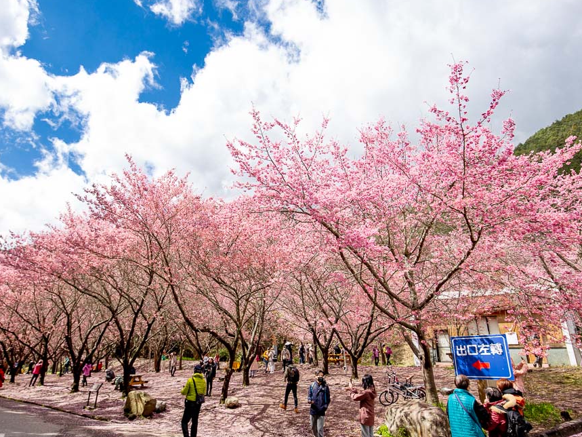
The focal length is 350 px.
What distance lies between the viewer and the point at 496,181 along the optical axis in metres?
8.21

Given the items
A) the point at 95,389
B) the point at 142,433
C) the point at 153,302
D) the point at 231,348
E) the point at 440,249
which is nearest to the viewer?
the point at 142,433

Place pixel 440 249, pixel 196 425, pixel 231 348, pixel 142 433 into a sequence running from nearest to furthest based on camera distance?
pixel 196 425 → pixel 142 433 → pixel 440 249 → pixel 231 348

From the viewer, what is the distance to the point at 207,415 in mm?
12222

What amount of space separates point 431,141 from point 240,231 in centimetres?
760

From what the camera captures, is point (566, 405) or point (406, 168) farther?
point (566, 405)

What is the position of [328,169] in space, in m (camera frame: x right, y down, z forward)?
(1.05, -1.45, 10.41)

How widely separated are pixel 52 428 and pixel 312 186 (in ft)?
32.8

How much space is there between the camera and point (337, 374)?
22249mm

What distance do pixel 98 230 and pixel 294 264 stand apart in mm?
8548

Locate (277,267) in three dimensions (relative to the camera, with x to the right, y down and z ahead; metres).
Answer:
(-0.60, 1.94, 14.02)

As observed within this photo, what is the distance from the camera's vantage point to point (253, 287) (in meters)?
16.2

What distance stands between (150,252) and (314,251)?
22.5ft

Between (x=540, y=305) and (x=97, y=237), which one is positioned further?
(x=97, y=237)

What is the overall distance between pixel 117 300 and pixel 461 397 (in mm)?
24724

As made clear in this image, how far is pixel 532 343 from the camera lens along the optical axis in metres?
9.68

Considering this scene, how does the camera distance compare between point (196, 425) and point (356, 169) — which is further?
point (356, 169)

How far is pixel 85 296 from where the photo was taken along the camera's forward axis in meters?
25.0

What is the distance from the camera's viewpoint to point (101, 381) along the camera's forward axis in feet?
46.5

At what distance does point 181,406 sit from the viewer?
13744 millimetres

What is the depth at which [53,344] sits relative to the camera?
117ft

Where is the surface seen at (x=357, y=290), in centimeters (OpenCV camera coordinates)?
(301, 334, 1673)

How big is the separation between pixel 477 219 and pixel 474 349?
278cm
